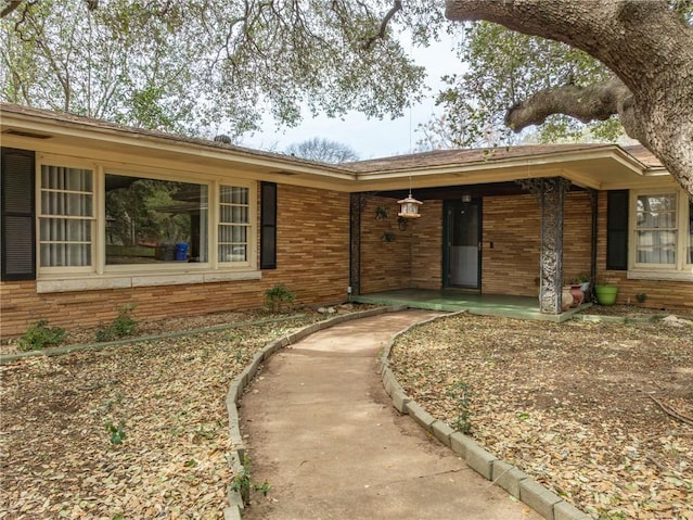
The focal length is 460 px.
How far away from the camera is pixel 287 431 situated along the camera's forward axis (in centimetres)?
329

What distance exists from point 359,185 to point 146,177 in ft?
13.5

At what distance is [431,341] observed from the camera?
5897 millimetres

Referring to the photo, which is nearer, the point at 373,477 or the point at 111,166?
the point at 373,477

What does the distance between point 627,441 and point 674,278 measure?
6.77 meters

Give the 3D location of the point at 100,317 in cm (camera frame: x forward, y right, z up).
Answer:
(626, -333, -78)

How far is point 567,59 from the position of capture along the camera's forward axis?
26.2 feet

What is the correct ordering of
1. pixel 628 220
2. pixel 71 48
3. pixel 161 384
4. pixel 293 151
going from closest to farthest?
pixel 161 384
pixel 628 220
pixel 71 48
pixel 293 151

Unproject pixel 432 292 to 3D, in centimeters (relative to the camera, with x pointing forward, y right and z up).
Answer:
(1051, 195, -74)

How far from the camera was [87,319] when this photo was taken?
20.1 feet

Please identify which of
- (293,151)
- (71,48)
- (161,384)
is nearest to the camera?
(161,384)

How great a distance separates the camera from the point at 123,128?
5664 millimetres

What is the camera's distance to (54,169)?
19.4ft

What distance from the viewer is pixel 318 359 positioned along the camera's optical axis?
204 inches

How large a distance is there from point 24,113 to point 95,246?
2.05 meters

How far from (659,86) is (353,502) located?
3.25 meters

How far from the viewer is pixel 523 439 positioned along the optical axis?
9.72 ft

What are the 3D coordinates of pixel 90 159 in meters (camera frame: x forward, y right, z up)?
(6.16, -3.41, 1.34)

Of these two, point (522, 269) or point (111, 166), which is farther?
point (522, 269)

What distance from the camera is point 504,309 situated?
793 centimetres

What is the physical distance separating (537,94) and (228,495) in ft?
22.3

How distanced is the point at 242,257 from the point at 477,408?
5446 mm

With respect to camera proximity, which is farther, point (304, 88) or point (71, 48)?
point (71, 48)
